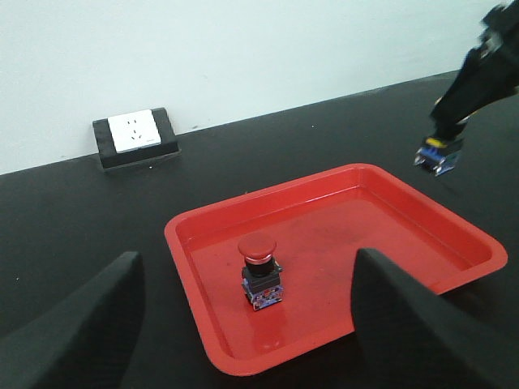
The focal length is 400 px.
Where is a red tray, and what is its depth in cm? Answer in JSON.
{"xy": [328, 214], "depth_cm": 56.4}
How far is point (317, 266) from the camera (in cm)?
47.3
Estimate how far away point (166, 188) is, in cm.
68.5
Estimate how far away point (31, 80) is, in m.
0.743
